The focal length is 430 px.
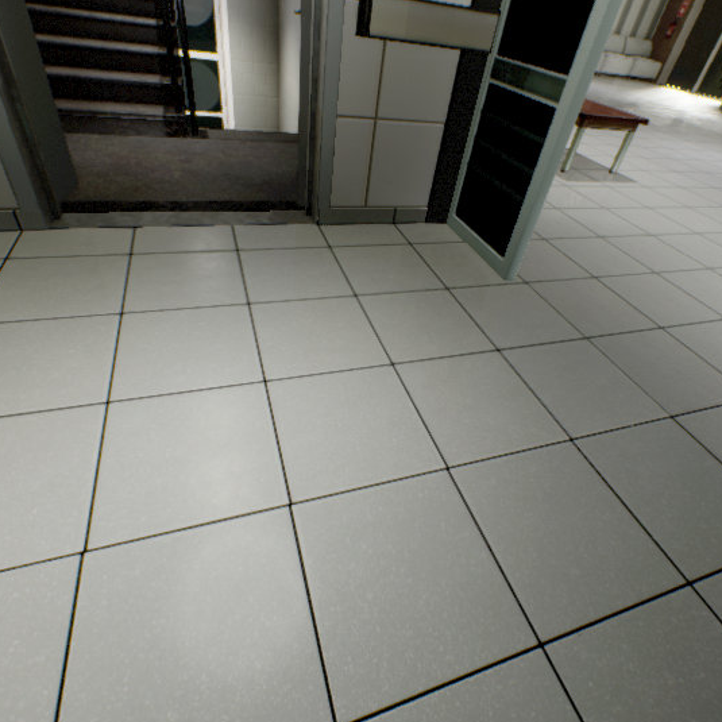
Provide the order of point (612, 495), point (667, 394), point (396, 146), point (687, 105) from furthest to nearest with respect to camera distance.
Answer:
1. point (687, 105)
2. point (396, 146)
3. point (667, 394)
4. point (612, 495)

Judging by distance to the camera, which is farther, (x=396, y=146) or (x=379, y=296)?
(x=396, y=146)

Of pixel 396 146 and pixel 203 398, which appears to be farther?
pixel 396 146

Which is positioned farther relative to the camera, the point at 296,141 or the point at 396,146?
the point at 296,141

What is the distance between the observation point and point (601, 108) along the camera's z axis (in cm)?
422

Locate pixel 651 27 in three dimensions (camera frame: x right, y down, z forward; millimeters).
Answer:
(9544, -10980, 13518)

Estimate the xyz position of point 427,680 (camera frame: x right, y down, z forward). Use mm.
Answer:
(144, 692, 966)

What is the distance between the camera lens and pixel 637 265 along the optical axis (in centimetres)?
273

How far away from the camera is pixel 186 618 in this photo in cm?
101

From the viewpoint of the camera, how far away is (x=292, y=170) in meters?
3.29

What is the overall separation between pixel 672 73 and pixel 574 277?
54.9 feet

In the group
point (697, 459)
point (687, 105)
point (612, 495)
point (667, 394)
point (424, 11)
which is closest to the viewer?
point (612, 495)

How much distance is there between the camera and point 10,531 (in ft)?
3.62

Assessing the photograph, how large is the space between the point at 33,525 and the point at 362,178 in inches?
87.0

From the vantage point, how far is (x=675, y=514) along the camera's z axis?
53.1 inches

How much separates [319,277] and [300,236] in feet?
1.48

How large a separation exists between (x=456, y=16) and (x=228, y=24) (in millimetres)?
6315

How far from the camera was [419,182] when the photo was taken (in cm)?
265

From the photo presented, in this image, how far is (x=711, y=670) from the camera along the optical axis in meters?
1.04

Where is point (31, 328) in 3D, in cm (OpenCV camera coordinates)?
(-124, -13, 165)

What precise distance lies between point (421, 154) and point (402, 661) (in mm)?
2468

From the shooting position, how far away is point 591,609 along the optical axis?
3.65ft

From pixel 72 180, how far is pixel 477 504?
2.82 meters
